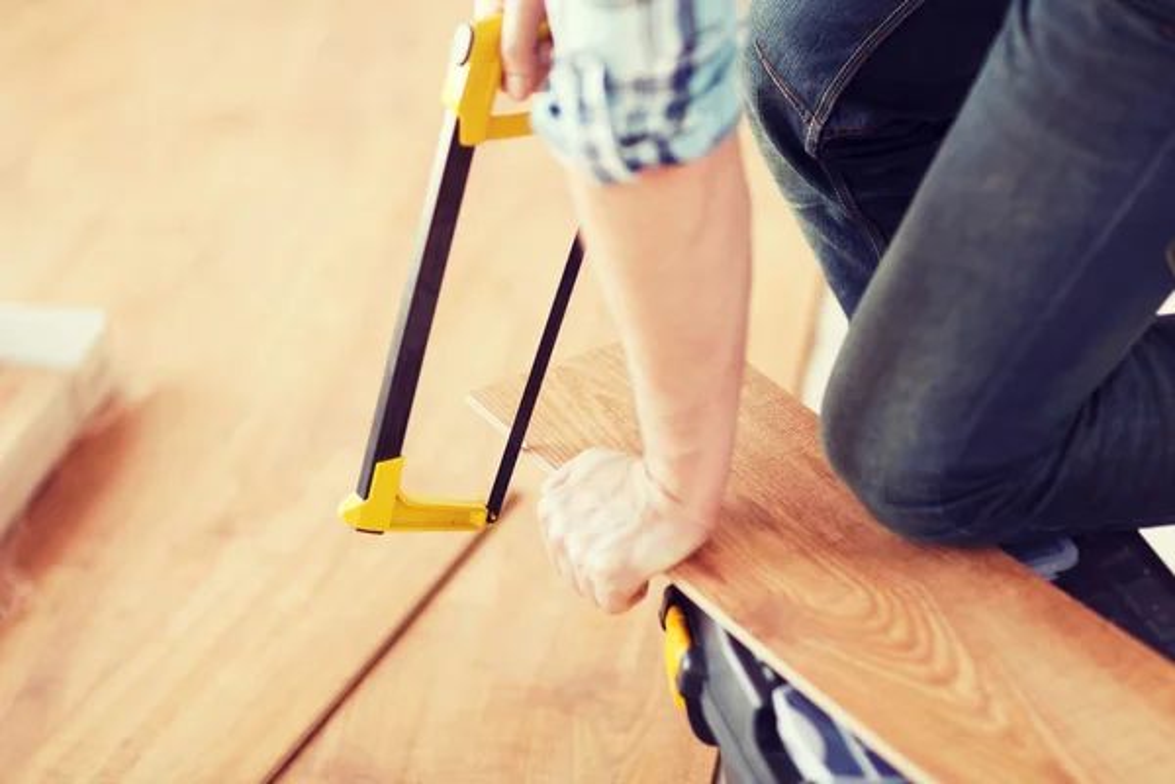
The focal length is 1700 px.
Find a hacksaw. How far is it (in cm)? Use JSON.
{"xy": [425, 293], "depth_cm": 118.9}
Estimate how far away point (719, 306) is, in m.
1.030
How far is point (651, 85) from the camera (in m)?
0.949
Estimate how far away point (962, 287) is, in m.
1.100
